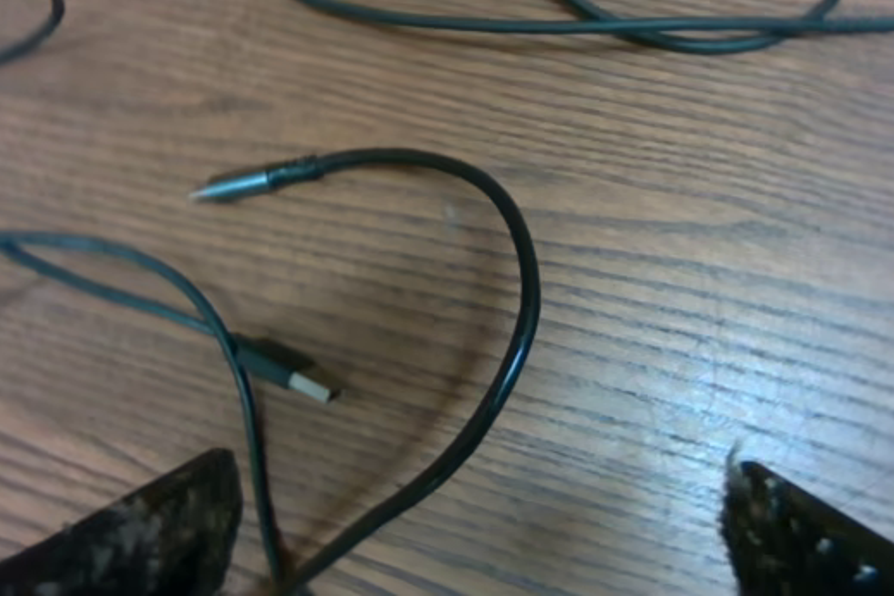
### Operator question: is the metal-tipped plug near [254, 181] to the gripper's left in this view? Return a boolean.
true

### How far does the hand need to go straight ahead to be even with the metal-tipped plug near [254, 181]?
I'd say 11.6 centimeters.

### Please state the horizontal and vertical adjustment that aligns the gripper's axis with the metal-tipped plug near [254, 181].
Go 8.0 centimeters left and 2.1 centimeters up.

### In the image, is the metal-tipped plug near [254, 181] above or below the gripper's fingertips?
The metal-tipped plug near [254, 181] appears above the gripper's fingertips in the image.

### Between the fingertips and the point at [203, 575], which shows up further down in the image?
In the image, the point at [203, 575] appears further down.

